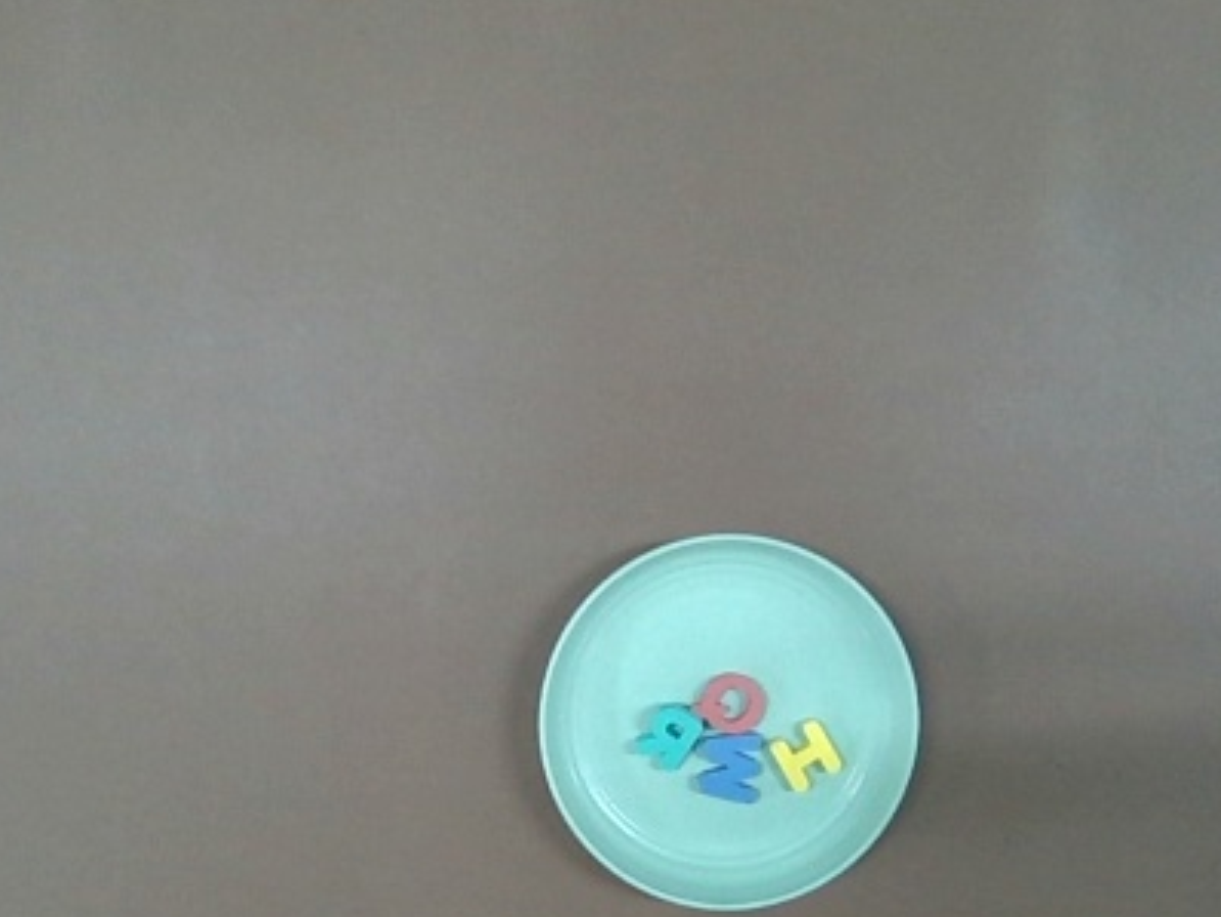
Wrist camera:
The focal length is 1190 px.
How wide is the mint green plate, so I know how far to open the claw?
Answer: 7.8 inches
